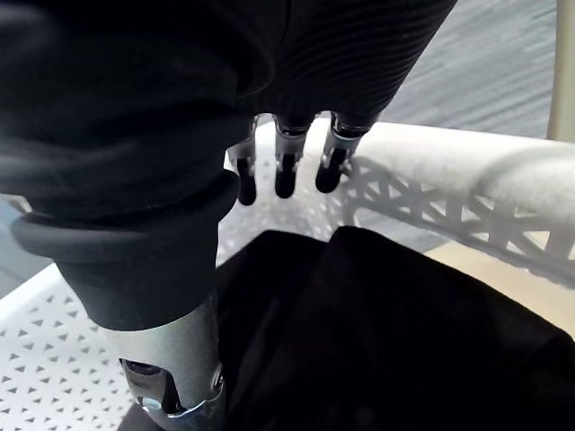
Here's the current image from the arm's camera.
the spot at pixel (349, 145) depth estimate: 5.0 inches
the spot at pixel (541, 213) distance to camera: 4.0 inches
greater camera distance (the spot at pixel (219, 143), the spot at pixel (334, 161)): The spot at pixel (334, 161)
camera-to-spot at pixel (97, 312) distance: 2.4 inches
Euclidean distance the spot at pixel (157, 295) to the spot at pixel (334, 161): 4.3 inches
the spot at pixel (157, 295) z distance from camera: 2.4 inches
